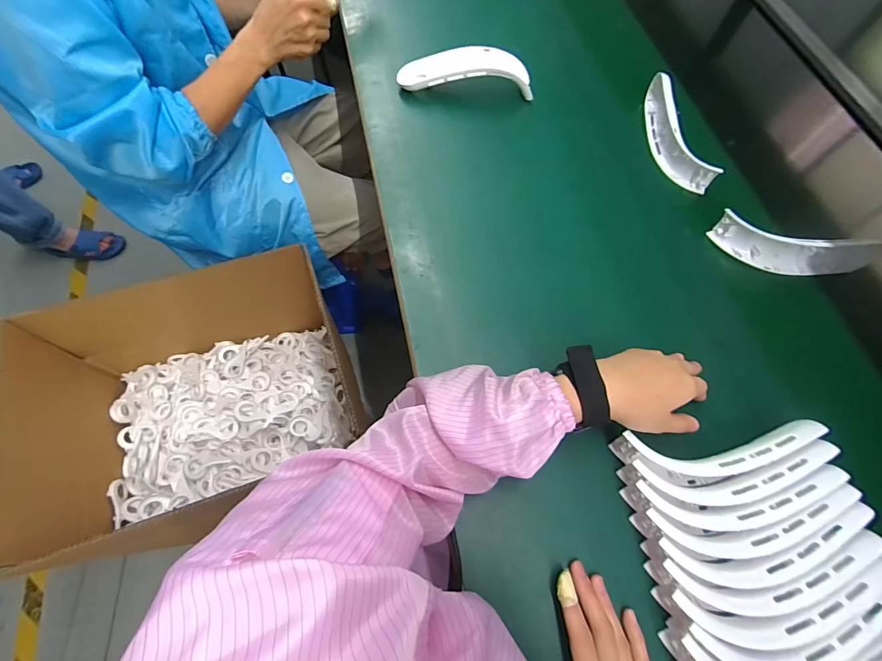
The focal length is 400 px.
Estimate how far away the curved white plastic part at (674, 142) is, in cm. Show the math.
Opposite edges: (647, 90), (705, 193)
True span ≈ 17.6 cm
Apparent span = √((705 − 647)² + (193 − 90)²) = 118 px
Depth = focal length × true span / apparent span = 400 × 17.6 / 118 = 59.7 cm
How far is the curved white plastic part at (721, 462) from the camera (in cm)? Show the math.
Opposite edges: (609, 448), (828, 433)
True span ≈ 21.1 cm
Apparent span = √((828 − 609)² + (448 − 433)²) = 220 px
Depth = focal length × true span / apparent span = 400 × 21.1 / 220 = 38.4 cm
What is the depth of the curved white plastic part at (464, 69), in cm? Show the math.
Opposite edges: (397, 72), (530, 82)
True span ≈ 20.3 cm
Apparent span = √((530 − 397)² + (82 − 72)²) = 133 px
Depth = focal length × true span / apparent span = 400 × 20.3 / 133 = 61.1 cm
